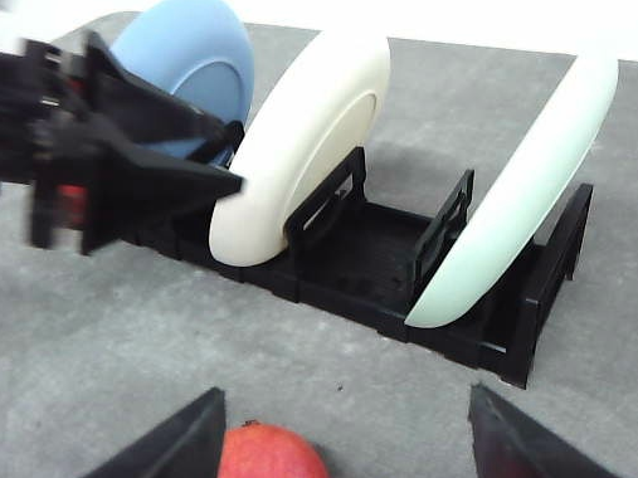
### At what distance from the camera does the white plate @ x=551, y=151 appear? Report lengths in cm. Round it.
25 cm

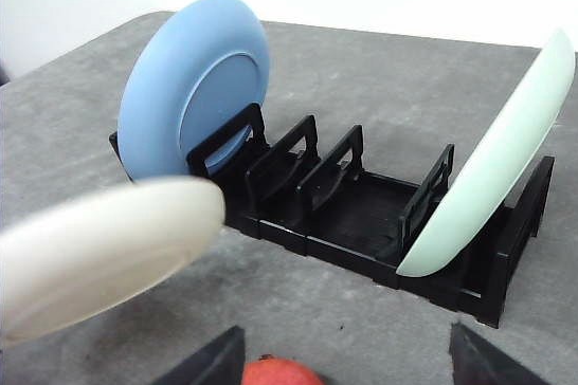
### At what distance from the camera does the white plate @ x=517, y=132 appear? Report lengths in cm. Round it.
25 cm

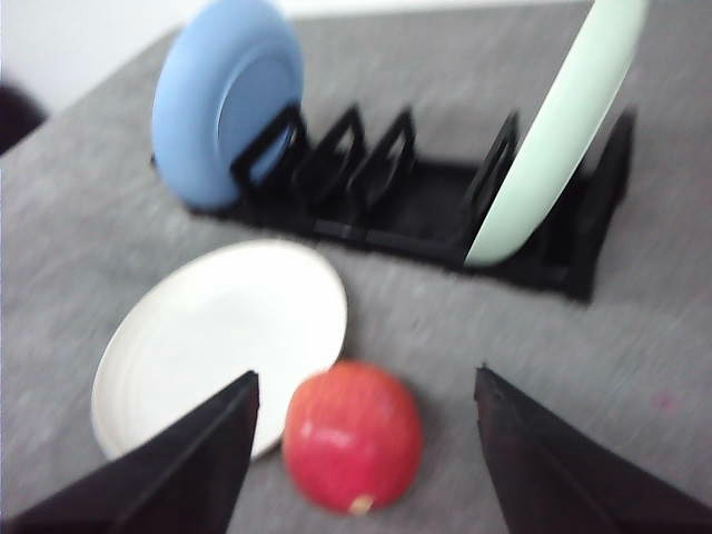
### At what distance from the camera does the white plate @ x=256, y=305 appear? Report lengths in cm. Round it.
42 cm

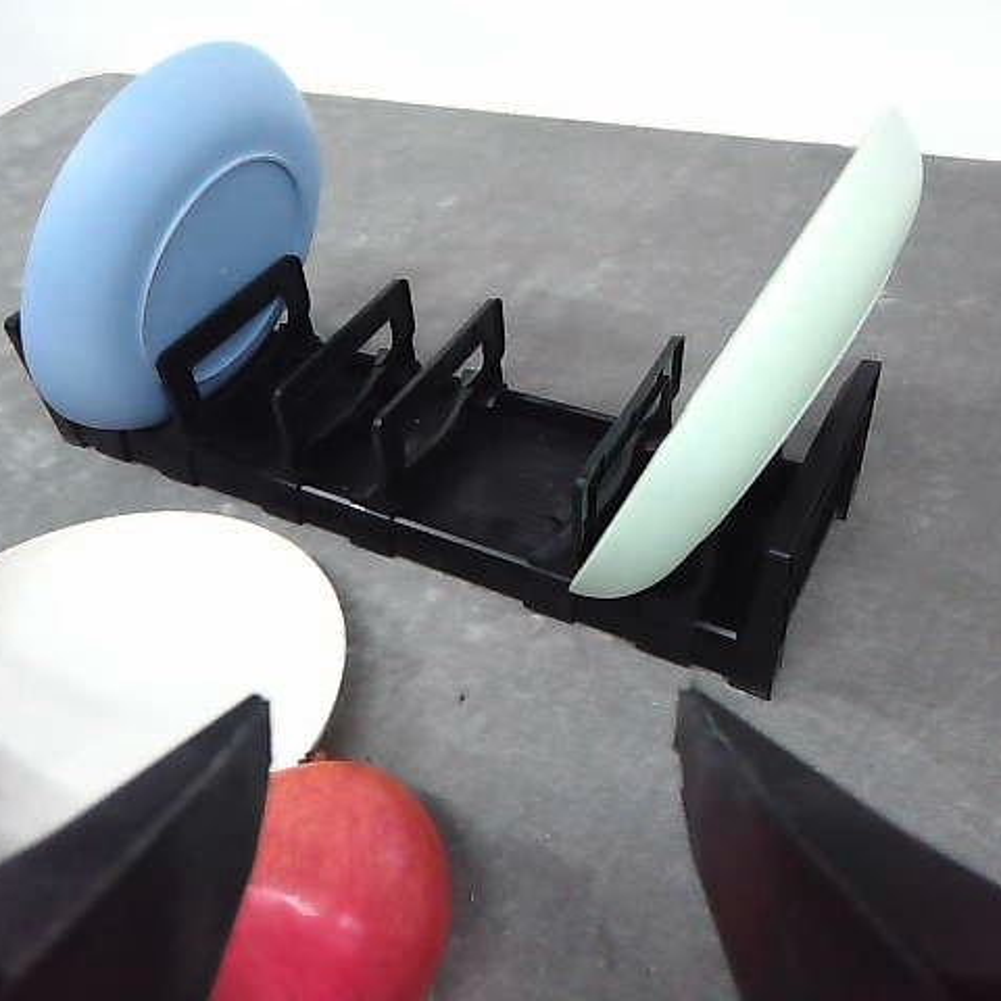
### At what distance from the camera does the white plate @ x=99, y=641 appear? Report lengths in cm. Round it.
42 cm

